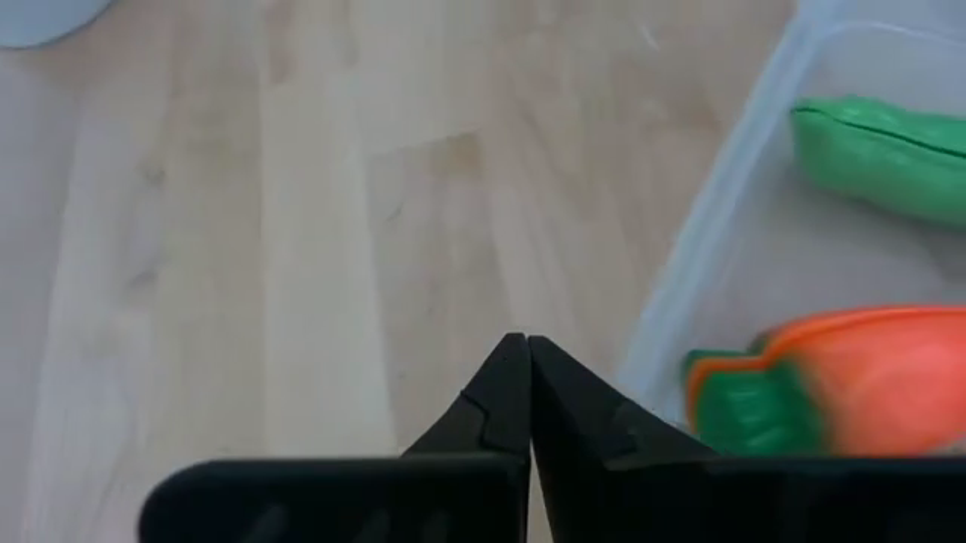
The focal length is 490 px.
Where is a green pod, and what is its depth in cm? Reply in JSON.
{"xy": [880, 153], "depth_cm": 14.2}
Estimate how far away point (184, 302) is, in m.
0.192
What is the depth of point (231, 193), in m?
0.205
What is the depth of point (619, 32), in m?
0.202
